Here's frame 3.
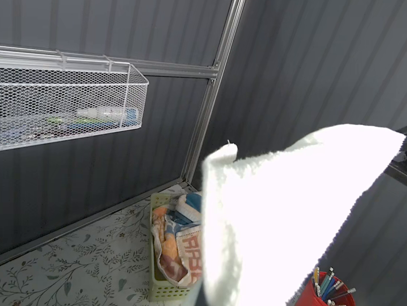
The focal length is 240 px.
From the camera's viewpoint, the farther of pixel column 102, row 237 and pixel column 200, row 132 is pixel column 200, row 132.
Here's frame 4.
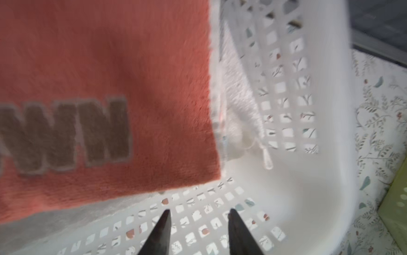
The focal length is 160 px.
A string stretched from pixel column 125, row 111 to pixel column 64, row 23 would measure 5.0 cm.
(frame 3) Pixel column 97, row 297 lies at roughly 62.2 cm from the camera.
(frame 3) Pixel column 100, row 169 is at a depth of 75.2 cm.
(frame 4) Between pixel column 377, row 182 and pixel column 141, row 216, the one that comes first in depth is pixel column 141, row 216.
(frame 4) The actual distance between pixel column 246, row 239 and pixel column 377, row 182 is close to 38.9 cm.
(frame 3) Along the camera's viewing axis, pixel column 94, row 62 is 54.3 cm out.
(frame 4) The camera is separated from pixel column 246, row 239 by 7.0 cm.
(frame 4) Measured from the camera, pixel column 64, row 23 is 7.9 cm away.
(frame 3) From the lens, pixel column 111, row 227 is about 78.0 cm away.
